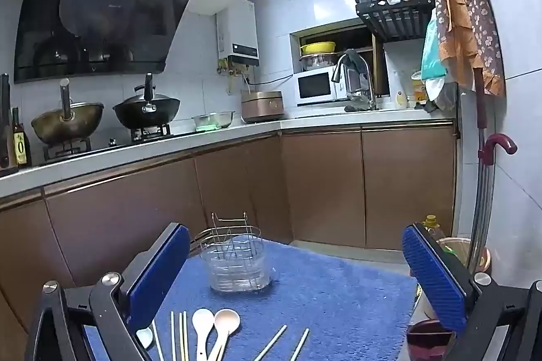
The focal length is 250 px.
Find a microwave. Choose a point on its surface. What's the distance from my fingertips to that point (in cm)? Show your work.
Where the fingertips would meet: at (299, 221), depth ≈ 12.9 cm
Microwave: at (313, 86), depth ≈ 180.4 cm
Ahead = object depth − fingertip depth = 180.4 − 12.9 = 167.5 cm
Right of the fingertips ≈ 11.5 cm
Down from the fingertips ≈ -51.8 cm
Straight-line distance = √(ahead² + right² + down²) = √(167.5² + 11.5² + (-51.8)²) = 175.7 cm
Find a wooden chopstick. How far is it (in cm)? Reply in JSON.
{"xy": [283, 327], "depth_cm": 37.5}
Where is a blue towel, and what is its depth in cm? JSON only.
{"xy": [356, 311], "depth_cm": 40.0}
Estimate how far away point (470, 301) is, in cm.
5.7
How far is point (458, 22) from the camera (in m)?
0.63
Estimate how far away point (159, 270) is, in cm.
8.0
